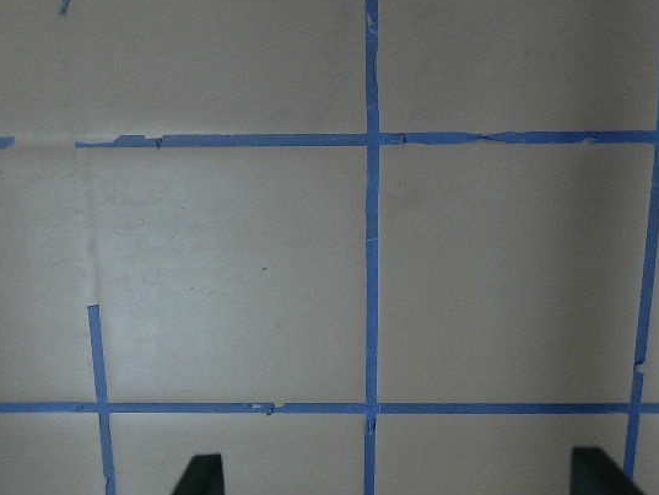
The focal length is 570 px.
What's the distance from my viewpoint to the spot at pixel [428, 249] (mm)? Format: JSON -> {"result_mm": 489}
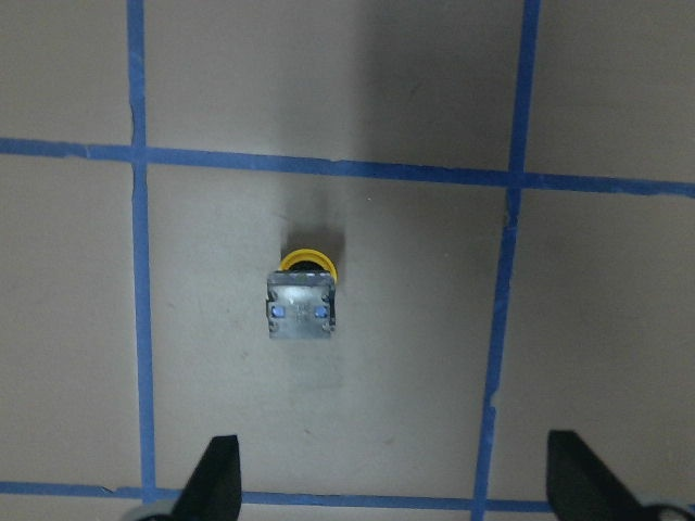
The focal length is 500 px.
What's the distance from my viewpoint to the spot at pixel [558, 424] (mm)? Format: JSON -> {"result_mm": 365}
